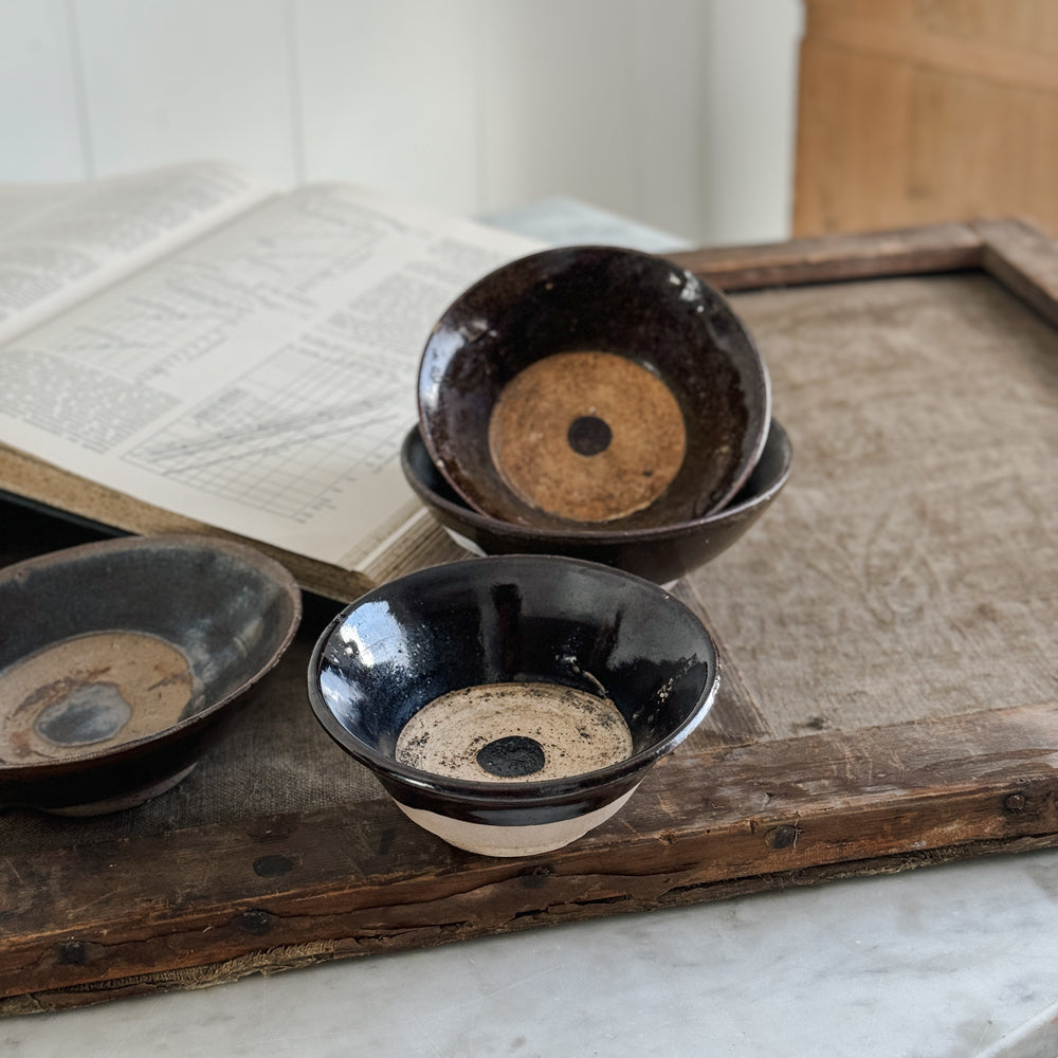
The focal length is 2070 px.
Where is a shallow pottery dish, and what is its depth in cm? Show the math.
Pixel: (512, 695)
Edges: (312, 705), (715, 682)
Size in pixels = sqrt((715 - 312)^2 + (705 - 682)^2) = 404 px
Real size: about 14.6 cm
Depth = focal length * real size / size in pixels = 2070 * 14.6 / 404 = 74.8 cm
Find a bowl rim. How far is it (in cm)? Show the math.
Pixel: (511, 789)
Edges: (314, 713), (714, 694)
Size in pixels = sqrt((714 - 314)^2 + (713 - 694)^2) = 400 px
Real size: about 12.9 cm
Depth = focal length * real size / size in pixels = 2070 * 12.9 / 400 = 66.8 cm
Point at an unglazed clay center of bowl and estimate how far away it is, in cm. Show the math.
Pixel: (515, 733)
Edges: (397, 740), (627, 729)
Size in pixels = sqrt((627 - 397)^2 + (740 - 729)^2) = 230 px
Real size: about 8.3 cm
Depth = focal length * real size / size in pixels = 2070 * 8.3 / 230 = 74.7 cm
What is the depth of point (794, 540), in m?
0.95
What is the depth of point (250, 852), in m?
0.73
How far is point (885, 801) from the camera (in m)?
0.74
